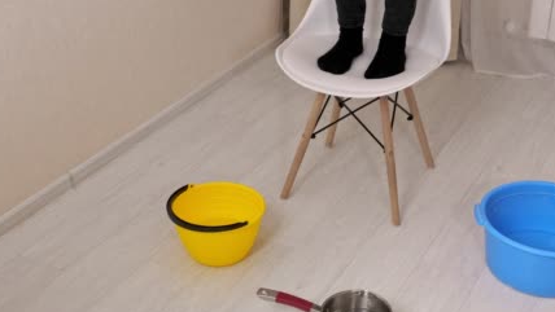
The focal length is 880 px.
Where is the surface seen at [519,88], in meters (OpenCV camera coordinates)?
(0.80, -0.22, 2.88)

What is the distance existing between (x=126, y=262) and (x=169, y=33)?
0.80 metres

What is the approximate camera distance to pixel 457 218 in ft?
7.33

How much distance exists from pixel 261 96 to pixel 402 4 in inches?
33.2

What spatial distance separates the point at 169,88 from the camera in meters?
2.67

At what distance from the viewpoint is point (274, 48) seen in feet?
10.5

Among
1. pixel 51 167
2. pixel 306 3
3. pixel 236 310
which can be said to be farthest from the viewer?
pixel 306 3

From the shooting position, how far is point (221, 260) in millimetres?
2043

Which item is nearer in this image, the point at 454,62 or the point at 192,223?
the point at 192,223

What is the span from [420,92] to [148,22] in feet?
3.03

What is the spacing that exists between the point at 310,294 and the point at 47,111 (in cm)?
81

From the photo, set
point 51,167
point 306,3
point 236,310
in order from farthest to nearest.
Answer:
point 306,3, point 51,167, point 236,310

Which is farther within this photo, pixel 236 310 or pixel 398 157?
pixel 398 157

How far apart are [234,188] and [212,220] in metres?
0.10

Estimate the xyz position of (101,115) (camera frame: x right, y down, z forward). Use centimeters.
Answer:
(-48, -11, 242)

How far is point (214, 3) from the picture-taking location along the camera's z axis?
277 cm

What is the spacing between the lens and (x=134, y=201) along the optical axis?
2304 mm

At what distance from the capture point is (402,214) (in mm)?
2252

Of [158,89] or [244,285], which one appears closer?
[244,285]

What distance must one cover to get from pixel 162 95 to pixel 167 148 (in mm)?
192

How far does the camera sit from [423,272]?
204cm

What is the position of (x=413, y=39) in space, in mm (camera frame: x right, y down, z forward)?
(353, -304, 2283)

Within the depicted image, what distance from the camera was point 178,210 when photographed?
2.12 meters
